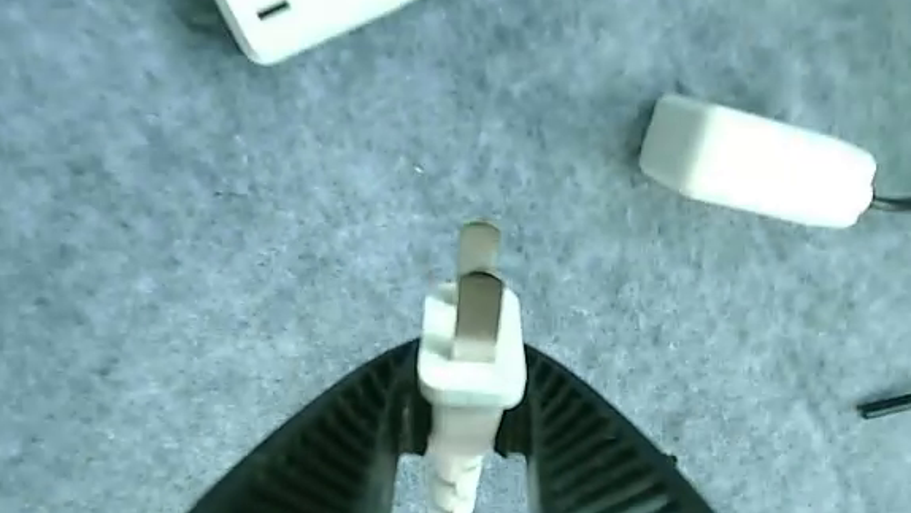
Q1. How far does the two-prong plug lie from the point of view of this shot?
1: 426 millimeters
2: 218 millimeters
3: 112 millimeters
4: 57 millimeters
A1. 3

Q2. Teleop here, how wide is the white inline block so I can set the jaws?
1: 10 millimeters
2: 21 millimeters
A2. 2

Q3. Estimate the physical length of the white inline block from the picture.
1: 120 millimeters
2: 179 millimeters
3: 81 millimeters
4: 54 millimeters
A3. 4

